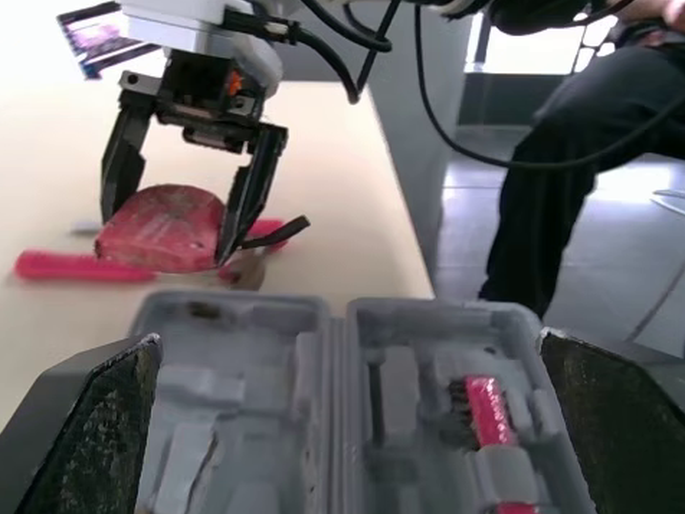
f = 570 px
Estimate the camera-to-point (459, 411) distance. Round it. 29 centimeters
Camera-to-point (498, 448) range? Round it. 27 centimeters
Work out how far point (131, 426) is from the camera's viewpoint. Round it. 8 centimeters
